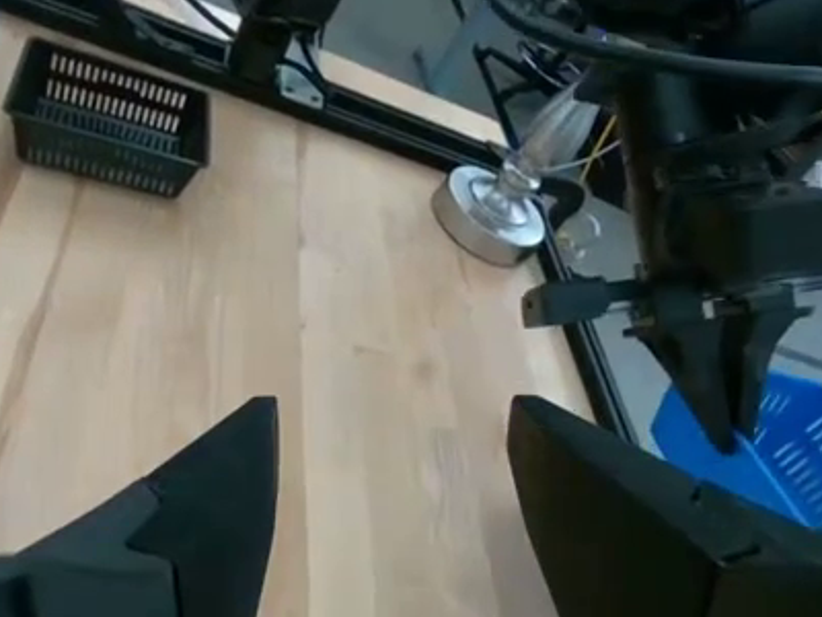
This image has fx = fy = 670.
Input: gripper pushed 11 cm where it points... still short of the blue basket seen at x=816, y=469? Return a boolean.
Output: True
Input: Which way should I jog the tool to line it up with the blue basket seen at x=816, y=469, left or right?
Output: Right.
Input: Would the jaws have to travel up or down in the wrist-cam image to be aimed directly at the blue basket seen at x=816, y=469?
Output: Down.
